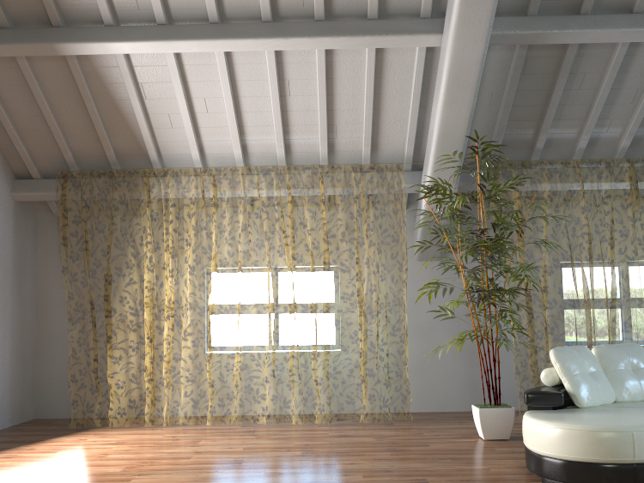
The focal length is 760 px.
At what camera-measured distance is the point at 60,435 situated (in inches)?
274

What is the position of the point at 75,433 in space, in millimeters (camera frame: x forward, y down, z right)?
(7051, 1789, -2287)

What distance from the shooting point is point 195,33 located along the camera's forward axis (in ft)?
20.2

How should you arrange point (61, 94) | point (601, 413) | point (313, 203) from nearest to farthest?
point (601, 413)
point (61, 94)
point (313, 203)

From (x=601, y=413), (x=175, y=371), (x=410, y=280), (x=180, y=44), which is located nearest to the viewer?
(x=601, y=413)

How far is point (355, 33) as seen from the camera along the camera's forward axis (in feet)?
20.0

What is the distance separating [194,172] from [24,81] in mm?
9227

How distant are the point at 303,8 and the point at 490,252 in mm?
2516

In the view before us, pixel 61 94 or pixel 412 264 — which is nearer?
pixel 61 94

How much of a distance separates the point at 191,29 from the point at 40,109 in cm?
184

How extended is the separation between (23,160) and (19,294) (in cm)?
141

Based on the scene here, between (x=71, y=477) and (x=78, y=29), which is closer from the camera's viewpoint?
(x=71, y=477)

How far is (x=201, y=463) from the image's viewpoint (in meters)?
5.37

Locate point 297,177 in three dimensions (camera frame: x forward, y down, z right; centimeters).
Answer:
(1506, -127, -48)

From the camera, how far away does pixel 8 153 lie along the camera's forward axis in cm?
768

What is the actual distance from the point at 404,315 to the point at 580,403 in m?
8.38

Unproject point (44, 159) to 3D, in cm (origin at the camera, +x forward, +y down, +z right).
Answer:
(777, -84, -282)

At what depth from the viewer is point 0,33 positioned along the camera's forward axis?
619 cm

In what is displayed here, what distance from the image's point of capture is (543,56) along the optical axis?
6.64 metres

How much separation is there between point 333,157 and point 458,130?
1.60m

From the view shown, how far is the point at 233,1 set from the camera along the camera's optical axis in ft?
20.0

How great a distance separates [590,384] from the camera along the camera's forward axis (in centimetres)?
508

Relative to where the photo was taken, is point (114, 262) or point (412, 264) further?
point (114, 262)
